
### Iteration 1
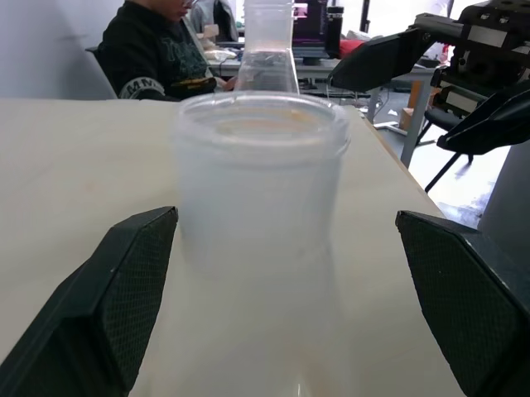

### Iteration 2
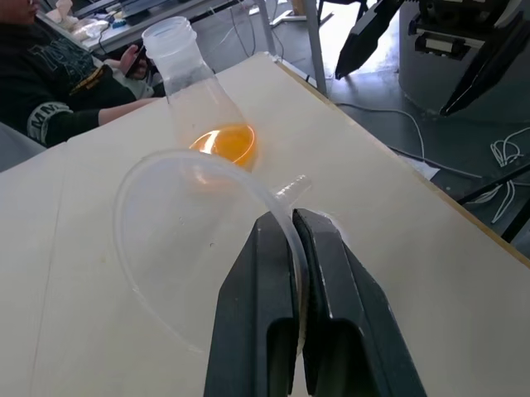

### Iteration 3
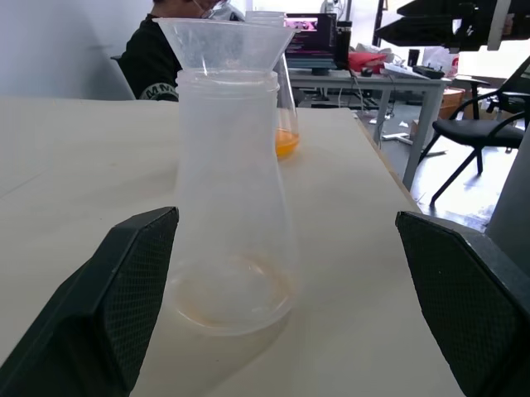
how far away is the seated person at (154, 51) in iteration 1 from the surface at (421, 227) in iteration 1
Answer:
99.8 centimeters
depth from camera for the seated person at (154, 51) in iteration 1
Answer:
91.5 centimeters
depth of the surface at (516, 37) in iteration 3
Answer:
29.0 centimeters
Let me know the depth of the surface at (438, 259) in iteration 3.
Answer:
7.8 centimeters
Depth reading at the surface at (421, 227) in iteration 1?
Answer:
8.8 centimeters
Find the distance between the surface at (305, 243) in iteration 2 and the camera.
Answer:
7.6 centimeters
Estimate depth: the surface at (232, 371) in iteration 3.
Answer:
16.6 centimeters
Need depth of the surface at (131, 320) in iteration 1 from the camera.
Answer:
6.5 centimeters
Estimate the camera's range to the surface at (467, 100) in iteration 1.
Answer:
20.3 centimeters
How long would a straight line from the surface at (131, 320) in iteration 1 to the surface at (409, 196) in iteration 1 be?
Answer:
32.0 centimeters
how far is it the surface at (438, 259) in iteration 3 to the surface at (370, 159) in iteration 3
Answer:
37.4 centimeters
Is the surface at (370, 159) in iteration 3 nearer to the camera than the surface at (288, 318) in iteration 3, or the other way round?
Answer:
The surface at (288, 318) in iteration 3
